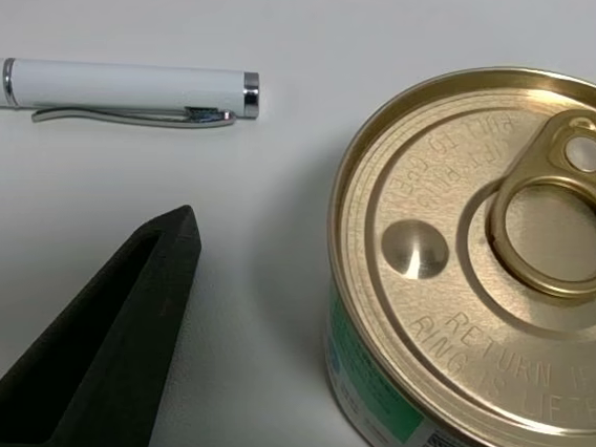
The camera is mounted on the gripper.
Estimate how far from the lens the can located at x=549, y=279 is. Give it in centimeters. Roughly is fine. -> 9
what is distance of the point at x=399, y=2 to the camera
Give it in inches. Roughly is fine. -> 7
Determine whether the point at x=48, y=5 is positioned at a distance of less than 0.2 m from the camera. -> Yes
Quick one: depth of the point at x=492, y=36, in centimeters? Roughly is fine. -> 16
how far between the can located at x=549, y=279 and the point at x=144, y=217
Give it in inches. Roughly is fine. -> 3
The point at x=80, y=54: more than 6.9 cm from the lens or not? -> Yes
